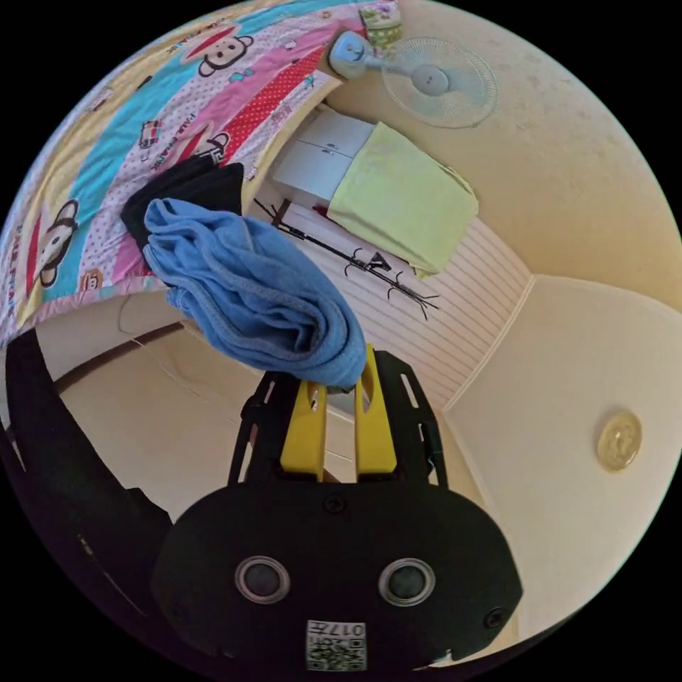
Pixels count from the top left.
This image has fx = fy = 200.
Quick one: depth of the surface at column 201, row 197? About 31 cm.
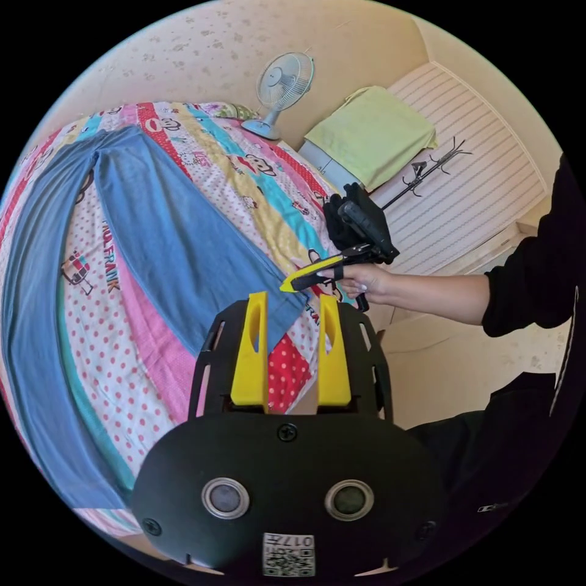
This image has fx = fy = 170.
Quick one: depth of the surface at column 165, row 334? About 18 cm.
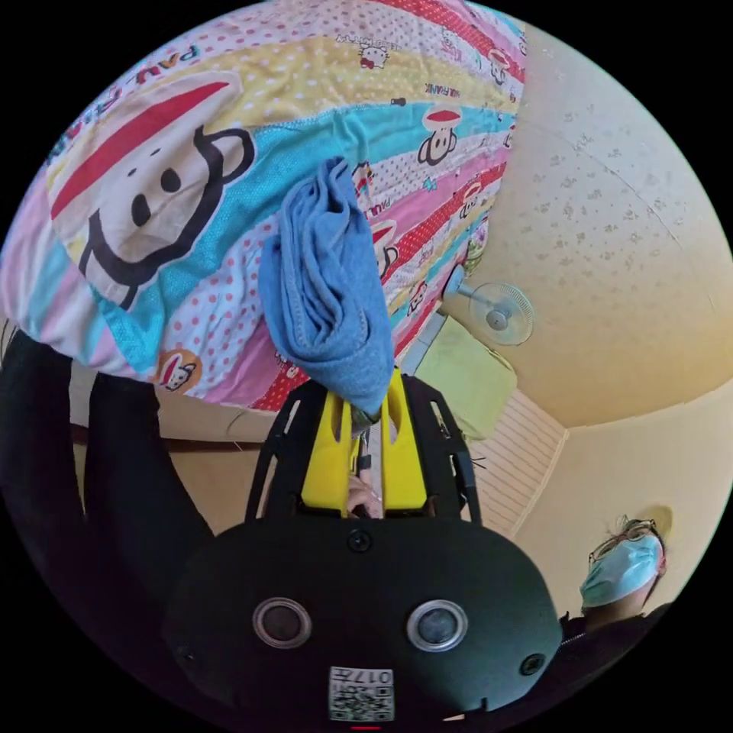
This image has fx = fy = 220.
Quick one: depth of the surface at column 558, row 372? About 153 cm.
